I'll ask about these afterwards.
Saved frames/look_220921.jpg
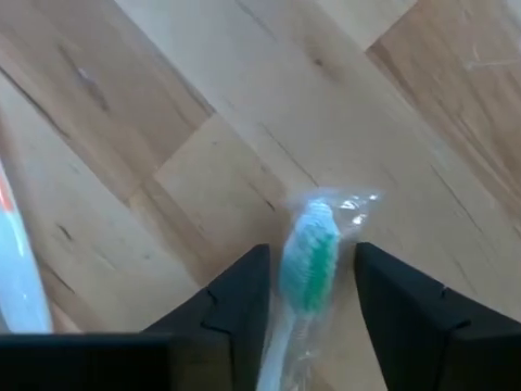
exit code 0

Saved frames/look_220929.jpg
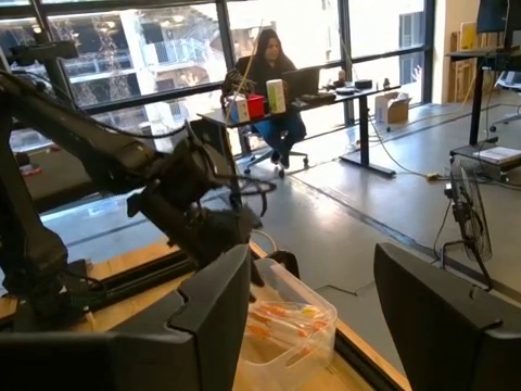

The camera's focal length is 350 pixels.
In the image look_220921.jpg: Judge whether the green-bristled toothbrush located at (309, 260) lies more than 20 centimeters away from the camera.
no
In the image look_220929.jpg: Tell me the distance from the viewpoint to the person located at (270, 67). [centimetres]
around 276.1 centimeters
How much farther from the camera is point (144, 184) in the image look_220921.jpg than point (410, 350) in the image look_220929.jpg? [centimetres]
3.6 centimeters
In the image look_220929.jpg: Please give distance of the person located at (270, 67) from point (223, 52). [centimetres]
around 113.9 centimeters
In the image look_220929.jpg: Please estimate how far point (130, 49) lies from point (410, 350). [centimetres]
around 378.9 centimeters
